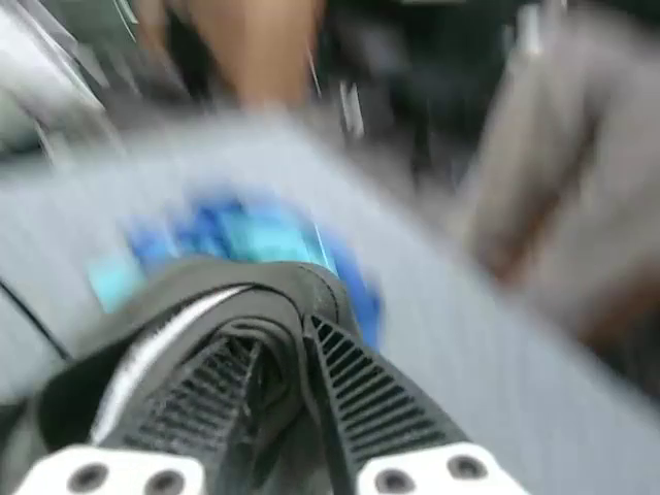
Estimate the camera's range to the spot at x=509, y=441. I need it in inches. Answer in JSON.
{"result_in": 15.0}
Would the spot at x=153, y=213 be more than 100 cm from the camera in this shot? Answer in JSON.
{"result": false}
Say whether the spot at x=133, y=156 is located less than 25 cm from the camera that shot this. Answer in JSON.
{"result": false}
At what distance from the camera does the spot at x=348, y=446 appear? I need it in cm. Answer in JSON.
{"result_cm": 8.5}
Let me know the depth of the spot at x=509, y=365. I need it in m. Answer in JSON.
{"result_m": 0.427}
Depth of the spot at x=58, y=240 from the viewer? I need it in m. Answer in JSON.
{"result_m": 0.463}
